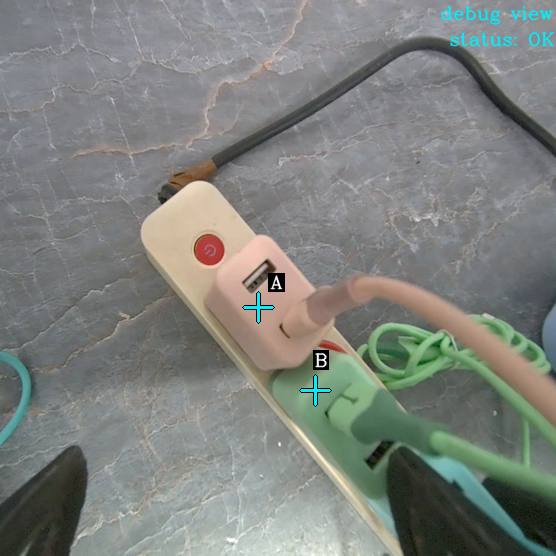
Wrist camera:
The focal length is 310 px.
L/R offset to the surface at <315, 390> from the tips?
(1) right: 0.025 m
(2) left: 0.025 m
1
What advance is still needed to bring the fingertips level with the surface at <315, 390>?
0.011 m
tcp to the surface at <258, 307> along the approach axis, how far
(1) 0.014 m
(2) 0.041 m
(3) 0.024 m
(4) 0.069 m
3
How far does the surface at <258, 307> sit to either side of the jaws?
right: 0.007 m
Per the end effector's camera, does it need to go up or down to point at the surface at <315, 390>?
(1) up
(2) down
1
